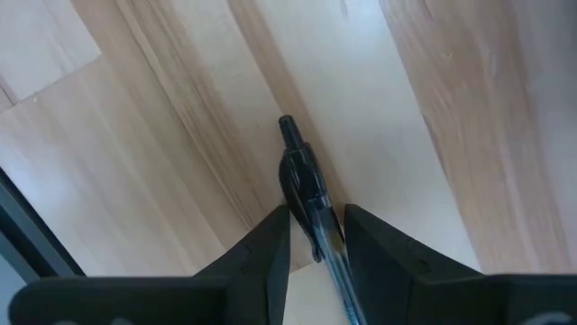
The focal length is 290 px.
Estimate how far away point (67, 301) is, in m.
0.036
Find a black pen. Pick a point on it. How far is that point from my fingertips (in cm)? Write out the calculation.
Where the fingertips would meet: at (317, 213), depth ≈ 10.9 cm
Black pen: at (302, 176), depth ≈ 9.4 cm
Ahead = object depth - fingertip depth = 9.4 - 10.9 = -1.5 cm
Right of the fingertips ≈ -0.6 cm
Down from the fingertips ≈ -1.4 cm
Total distance = √(ahead² + right² + down²) = √((-1.5)² + (-0.6)² + (-1.4)²) = 2.1 cm
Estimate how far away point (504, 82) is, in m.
0.101
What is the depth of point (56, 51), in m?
0.091
